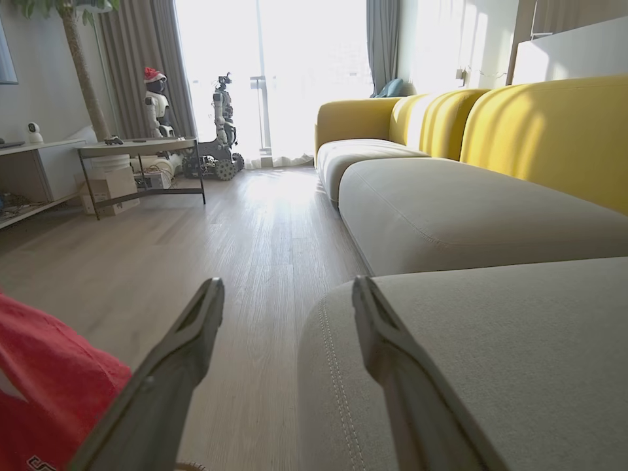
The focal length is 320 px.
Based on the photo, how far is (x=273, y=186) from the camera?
2897mm

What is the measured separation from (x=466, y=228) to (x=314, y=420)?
0.538 meters

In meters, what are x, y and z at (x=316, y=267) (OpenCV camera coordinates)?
(0.010, 0.134, 1.375)

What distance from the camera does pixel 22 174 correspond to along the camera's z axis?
5.900 feet

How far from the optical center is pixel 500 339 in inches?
14.42

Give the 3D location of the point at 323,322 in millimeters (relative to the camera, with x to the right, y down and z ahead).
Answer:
(13, 124, 470)

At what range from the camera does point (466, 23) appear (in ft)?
7.535

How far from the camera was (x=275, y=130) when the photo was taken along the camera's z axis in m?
3.899

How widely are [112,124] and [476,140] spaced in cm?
347.1

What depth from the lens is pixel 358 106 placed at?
2.860m

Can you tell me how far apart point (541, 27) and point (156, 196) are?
2.847 metres

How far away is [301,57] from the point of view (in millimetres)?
3683

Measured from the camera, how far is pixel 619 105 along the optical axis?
908 mm

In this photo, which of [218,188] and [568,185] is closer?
[568,185]

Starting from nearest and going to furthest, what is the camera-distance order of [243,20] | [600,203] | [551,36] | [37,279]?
1. [600,203]
2. [37,279]
3. [551,36]
4. [243,20]

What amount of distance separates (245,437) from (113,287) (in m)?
0.914

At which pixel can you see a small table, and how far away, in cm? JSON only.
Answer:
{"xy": [145, 146], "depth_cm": 205.7}

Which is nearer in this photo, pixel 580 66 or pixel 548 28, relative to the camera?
pixel 580 66
